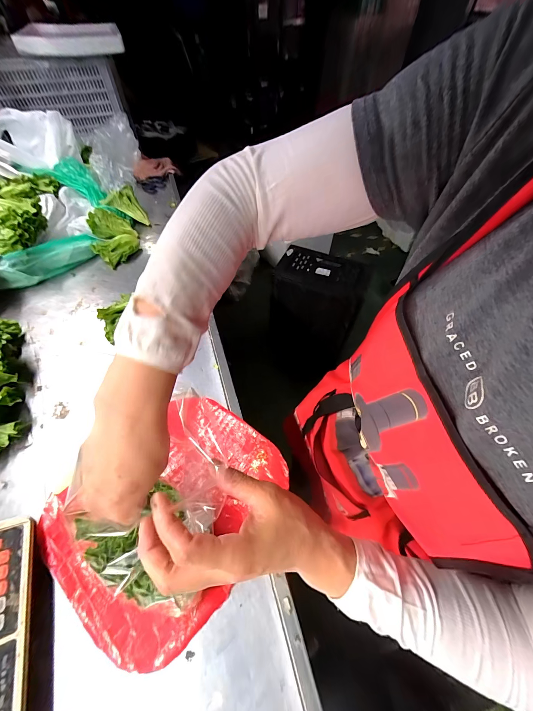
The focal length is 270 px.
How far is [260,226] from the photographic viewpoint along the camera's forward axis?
23.7 centimetres

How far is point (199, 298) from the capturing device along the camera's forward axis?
0.723 ft

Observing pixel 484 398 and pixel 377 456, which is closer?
pixel 484 398

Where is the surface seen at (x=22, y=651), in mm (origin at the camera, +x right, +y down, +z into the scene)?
(-299, 364, 328)

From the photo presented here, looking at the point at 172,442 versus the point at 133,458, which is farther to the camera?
the point at 172,442

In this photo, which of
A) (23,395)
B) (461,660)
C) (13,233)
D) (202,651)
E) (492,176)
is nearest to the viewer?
(492,176)

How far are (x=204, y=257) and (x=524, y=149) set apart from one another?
8.32 inches

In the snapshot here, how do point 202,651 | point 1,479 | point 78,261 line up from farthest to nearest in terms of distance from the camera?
point 78,261
point 1,479
point 202,651

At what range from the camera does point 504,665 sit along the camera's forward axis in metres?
0.202

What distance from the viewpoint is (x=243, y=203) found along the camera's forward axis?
0.727 feet

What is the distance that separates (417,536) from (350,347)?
40.85 inches

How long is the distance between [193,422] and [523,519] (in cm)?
47.1

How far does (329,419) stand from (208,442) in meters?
0.227

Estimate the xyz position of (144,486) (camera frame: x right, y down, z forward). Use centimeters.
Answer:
(-10.0, 10.7, 21.9)

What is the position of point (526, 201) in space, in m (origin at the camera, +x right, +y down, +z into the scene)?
(0.150, -0.089, 0.154)

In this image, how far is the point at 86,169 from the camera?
93.2 centimetres

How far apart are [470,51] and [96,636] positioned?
0.673 m

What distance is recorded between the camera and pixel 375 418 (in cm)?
24.5

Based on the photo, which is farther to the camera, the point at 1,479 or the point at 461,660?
the point at 1,479

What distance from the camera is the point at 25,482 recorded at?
1.523 ft

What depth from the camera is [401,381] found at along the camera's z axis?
21.6 centimetres

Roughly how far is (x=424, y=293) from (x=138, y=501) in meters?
0.286

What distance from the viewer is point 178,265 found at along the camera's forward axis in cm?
20.8
